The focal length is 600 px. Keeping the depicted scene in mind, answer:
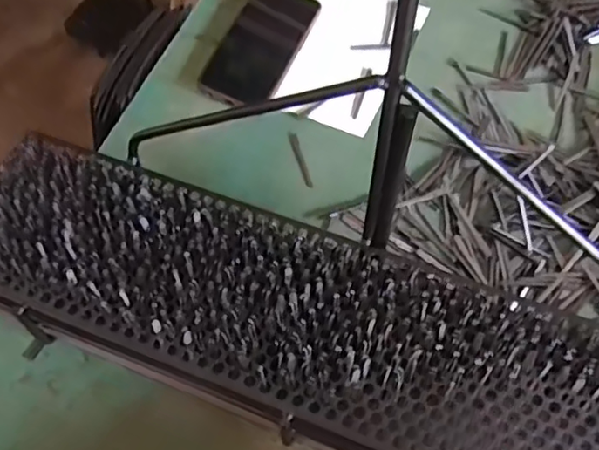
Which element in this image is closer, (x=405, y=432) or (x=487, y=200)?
(x=405, y=432)

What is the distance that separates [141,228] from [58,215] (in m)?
0.066

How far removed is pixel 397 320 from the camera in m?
0.411

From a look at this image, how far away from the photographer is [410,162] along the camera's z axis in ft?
1.910

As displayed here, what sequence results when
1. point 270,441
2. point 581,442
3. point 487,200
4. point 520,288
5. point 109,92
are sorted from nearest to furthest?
point 581,442 → point 270,441 → point 520,288 → point 487,200 → point 109,92

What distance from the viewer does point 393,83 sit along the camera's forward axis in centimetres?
32.7

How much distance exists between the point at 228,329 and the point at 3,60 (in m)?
1.488

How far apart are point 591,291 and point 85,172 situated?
0.429 m

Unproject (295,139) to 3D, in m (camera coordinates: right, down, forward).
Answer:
(-0.004, -0.084, 0.605)

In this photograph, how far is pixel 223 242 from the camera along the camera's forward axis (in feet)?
1.468

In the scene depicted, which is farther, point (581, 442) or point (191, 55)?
point (191, 55)

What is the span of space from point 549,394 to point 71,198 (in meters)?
0.376

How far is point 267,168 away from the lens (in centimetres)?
59.3

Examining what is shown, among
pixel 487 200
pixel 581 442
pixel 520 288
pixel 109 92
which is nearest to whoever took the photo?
pixel 581 442

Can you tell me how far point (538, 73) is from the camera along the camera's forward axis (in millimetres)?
638

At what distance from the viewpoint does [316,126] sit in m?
0.610

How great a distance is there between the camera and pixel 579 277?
0.509 meters

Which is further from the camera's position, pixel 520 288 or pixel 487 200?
pixel 487 200

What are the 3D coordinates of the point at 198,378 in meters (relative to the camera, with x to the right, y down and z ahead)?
(-0.070, 0.107, 0.413)

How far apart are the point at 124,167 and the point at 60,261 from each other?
0.316 ft

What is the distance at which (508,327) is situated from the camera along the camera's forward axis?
0.407m

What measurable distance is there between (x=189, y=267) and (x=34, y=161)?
0.168 meters

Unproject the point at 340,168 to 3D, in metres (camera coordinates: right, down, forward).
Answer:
(0.039, -0.053, 0.577)
